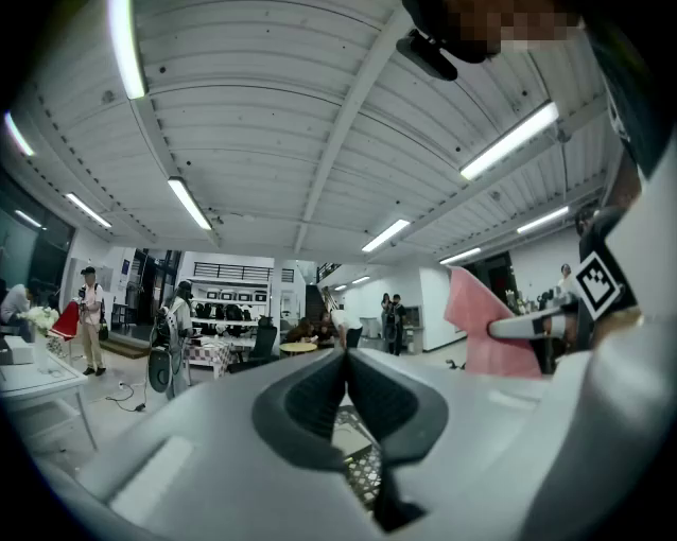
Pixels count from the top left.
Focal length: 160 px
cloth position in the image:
[483, 333]
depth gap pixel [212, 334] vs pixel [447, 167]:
178 cm
